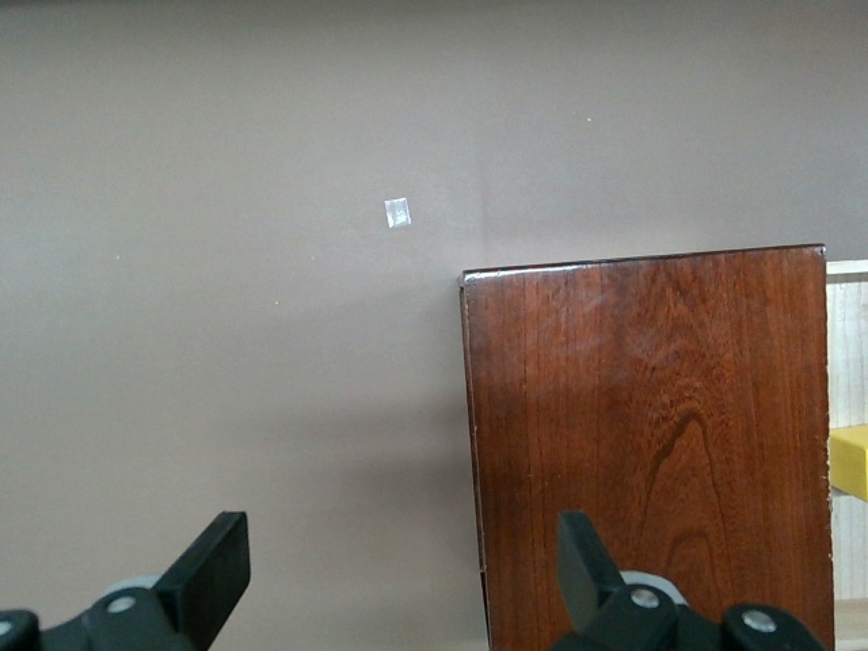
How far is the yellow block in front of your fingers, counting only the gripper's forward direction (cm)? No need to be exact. 27
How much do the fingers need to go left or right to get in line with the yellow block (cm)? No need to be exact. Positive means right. +35
